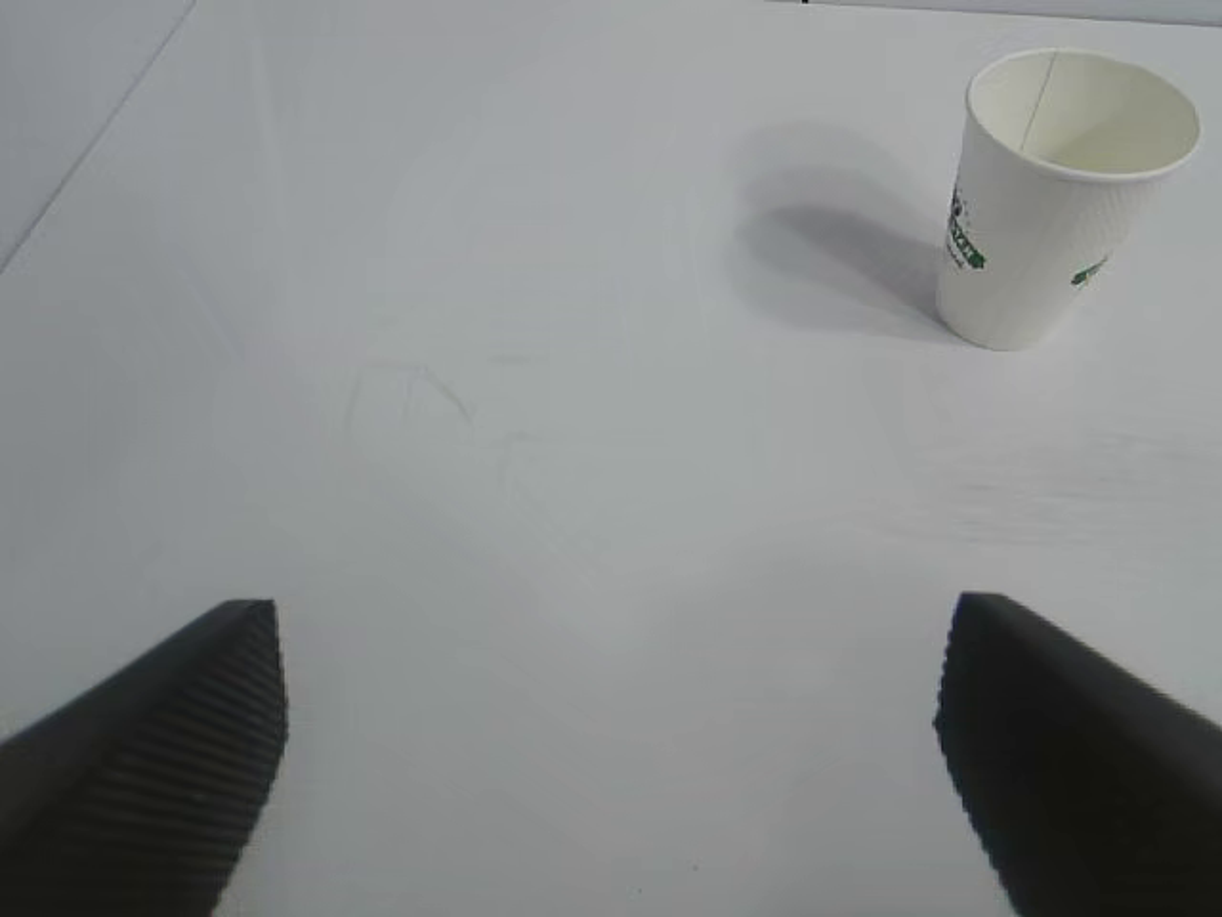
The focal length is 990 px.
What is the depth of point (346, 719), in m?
0.376
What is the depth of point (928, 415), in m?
0.457
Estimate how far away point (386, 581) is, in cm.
41.0
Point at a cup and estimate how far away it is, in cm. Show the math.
Pixel: (1075, 134)
Opposite edges: (965, 132), (1115, 248)
Span in pixels = √((1115 - 965)² + (248 - 132)²) = 190 px
Physical span ≈ 7.7 cm
Depth = focal length · physical span / span in pixels = 990 · 7.7 / 190 = 40.1 cm
